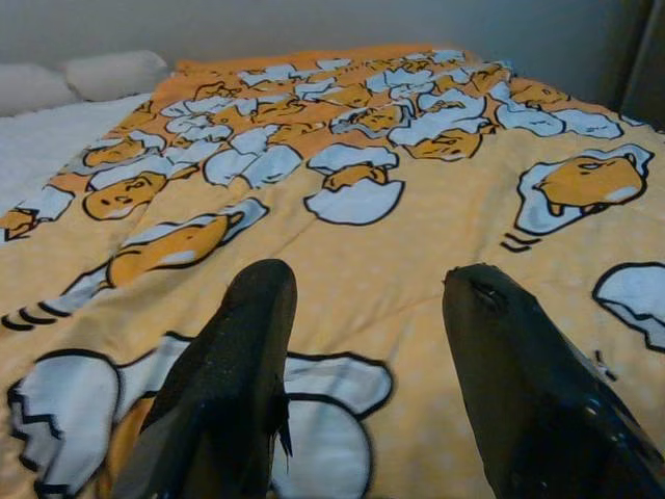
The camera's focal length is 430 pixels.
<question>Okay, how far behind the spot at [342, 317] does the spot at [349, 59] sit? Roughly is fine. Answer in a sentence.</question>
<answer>Measured from the camera, the spot at [349, 59] sits behind the spot at [342, 317] by 87 cm.</answer>
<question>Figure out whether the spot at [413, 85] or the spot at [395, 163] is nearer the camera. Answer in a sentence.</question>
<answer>Looking at the spot at [395, 163] and the spot at [413, 85], the camera sits closer to the spot at [395, 163].</answer>
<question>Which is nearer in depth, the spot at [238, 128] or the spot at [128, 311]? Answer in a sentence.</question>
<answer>Out of the spot at [238, 128] and the spot at [128, 311], closest to the camera is the spot at [128, 311].</answer>
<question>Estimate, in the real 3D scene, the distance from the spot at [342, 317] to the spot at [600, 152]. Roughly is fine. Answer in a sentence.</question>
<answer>The straight-line distance between the spot at [342, 317] and the spot at [600, 152] is 44 cm.</answer>
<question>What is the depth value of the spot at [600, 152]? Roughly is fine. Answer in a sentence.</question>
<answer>Looking through the camera, the spot at [600, 152] is about 56 cm away.</answer>
